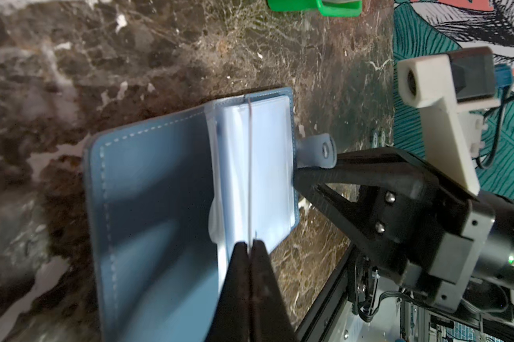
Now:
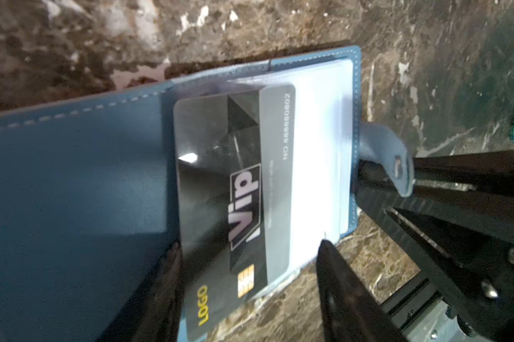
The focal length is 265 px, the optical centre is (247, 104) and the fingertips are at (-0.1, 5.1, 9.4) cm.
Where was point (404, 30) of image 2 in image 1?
[288, 82]
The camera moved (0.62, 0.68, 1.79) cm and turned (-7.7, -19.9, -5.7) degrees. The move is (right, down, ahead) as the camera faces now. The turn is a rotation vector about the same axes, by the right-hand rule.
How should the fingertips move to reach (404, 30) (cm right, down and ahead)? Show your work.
In image 1: (288, 82)
Lens distortion: small, but non-square pixels can throw off triangulation
Estimated depth ≈ 16.4 cm
Right of the camera ≈ 9.7 cm
Down from the camera ≈ -4.3 cm
Offset = (right, down, depth) − fingertips = (9.7, -4.3, 16.4) − (-0.1, 5.1, 9.4) = (9.8, -9.4, 7.0) cm
Between the fingers? no
